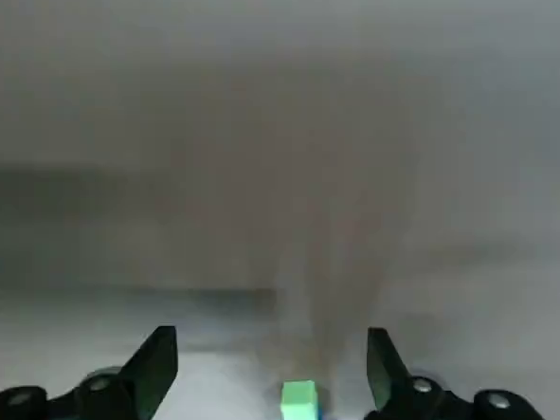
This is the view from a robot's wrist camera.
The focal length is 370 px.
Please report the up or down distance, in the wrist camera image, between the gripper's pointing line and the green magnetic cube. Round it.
2 inches down
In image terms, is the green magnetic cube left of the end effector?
Nope
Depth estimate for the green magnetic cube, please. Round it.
8 inches
